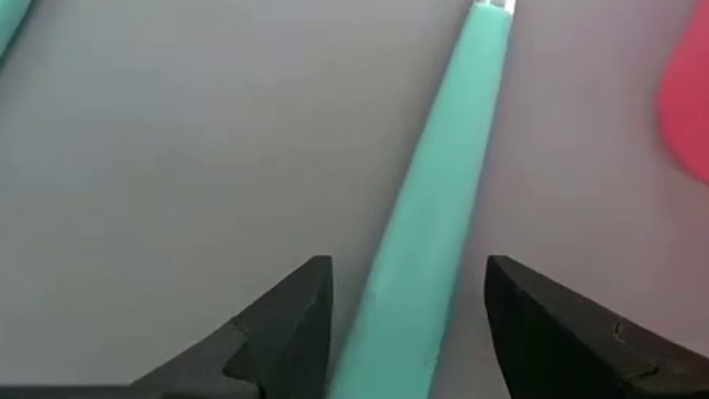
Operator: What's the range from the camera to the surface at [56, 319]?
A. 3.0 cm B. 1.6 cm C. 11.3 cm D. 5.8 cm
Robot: C.
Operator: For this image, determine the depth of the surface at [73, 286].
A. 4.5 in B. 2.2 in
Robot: A.
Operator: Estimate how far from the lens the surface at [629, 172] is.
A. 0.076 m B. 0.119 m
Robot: B.
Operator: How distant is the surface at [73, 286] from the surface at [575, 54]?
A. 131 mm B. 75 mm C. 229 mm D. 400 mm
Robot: A.
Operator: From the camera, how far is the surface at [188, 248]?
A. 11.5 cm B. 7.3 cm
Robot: A.
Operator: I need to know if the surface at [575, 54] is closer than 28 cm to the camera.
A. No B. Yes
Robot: B.
